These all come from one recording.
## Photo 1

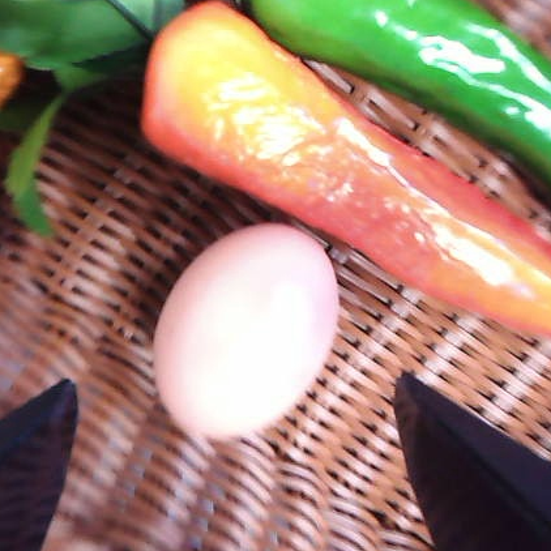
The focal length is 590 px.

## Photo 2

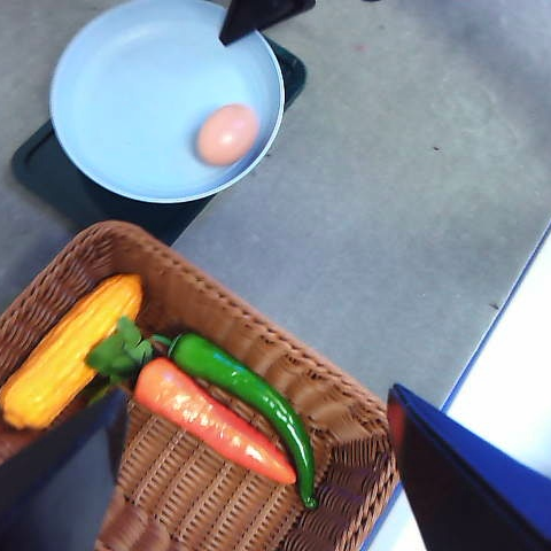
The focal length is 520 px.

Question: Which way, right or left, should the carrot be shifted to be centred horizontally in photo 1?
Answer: left

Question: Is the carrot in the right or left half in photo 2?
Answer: left

